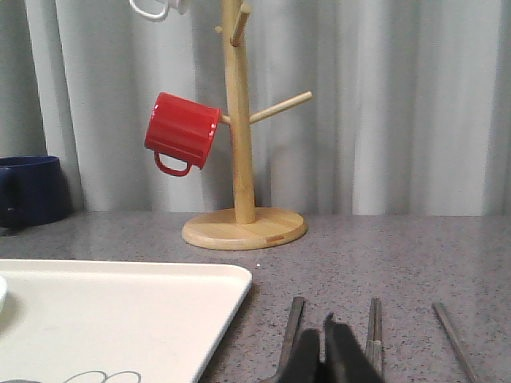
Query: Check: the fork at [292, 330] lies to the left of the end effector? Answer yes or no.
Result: yes
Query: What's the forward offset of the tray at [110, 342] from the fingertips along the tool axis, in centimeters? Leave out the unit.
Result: 20.2
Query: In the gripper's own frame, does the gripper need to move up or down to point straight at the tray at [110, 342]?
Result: down
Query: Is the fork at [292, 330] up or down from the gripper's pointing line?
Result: down
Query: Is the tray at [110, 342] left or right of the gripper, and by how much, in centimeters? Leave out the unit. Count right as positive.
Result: -15.1
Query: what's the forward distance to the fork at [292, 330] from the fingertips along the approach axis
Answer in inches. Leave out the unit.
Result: 8.6
